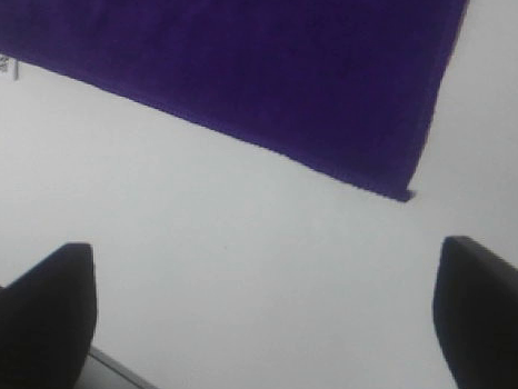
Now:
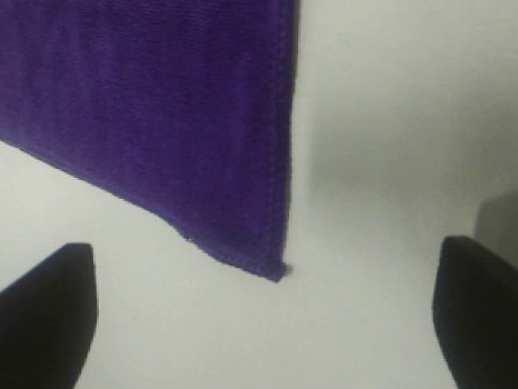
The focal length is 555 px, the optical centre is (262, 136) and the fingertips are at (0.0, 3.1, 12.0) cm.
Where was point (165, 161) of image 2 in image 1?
[306, 112]
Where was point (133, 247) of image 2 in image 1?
[247, 181]
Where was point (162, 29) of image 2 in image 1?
[334, 8]
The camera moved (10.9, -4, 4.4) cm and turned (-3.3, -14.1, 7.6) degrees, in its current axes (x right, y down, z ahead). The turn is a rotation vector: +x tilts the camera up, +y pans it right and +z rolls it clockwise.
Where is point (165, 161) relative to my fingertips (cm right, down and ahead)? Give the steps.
In image 1: (306, 112)
Lens distortion: small
Corrected for the turn = (306, 112) rotated by (3.3, 14.1, -7.6) degrees = (443, 62)
Disparity in x = 443 - 165 = 278 px
Pixels from centre = 443 - 262 = 181 px
Depth = (focal length * move right - pixels from centre * move ahead) / disparity = (555 * 10.9 - 181 * 4.4) / 278 = (6049.5 - 796.4) / 278 = 5253.1 / 278 = 18.9 cm
Right of the camera = (x - centre x) * depth / focal length = (165 - 262) * 18.9 / 555 = -3.3 cm
Down from the camera = (y - centre y) * depth / focal length = (161 - 136) * 18.9 / 555 = 0.9 cm
Offset = (right, down, depth) - fingertips = (-3.3, 0.9, 18.9) - (0.0, 3.1, 12.0) = (-3.3, -2.2, 6.9) cm
Between the fingers? no
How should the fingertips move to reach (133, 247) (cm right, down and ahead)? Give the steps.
In image 1: (247, 181)
Lens distortion: small
Corrected for the turn = (247, 181) rotated by (3.3, 14.1, -7.6) degrees = (389, 142)
Disparity in x = 389 - 133 = 256 px
Pixels from centre = 389 - 262 = 127 px
Depth = (focal length * move right - pixels from centre * move ahead) / disparity = (555 * 10.9 - 127 * 4.4) / 256 = (6049.5 - 558.8) / 256 = 5490.7 / 256 = 21.4 cm
Right of the camera = (x - centre x) * depth / focal length = (133 - 262) * 21.4 / 555 = -5.0 cm
Down from the camera = (y - centre y) * depth / focal length = (247 - 136) * 21.4 / 555 = 4.3 cm
Offset = (right, down, depth) - fingertips = (-5.0, 4.3, 21.4) - (0.0, 3.1, 12.0) = (-5.0, 1.2, 9.4) cm
Between the fingers? no
